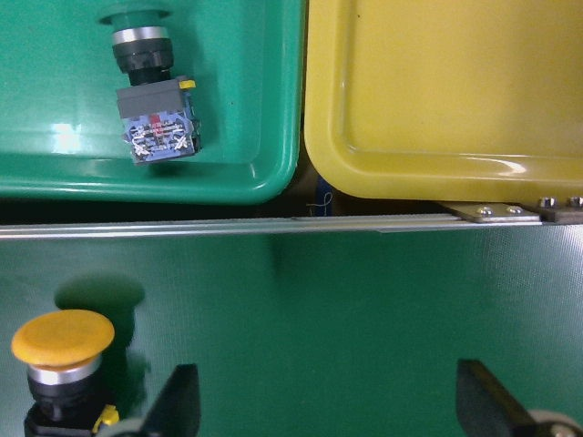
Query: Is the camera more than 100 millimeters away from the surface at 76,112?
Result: Yes
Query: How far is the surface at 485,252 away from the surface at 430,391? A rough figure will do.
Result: About 75 millimeters
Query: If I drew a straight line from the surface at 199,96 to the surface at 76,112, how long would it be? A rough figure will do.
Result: About 70 millimeters
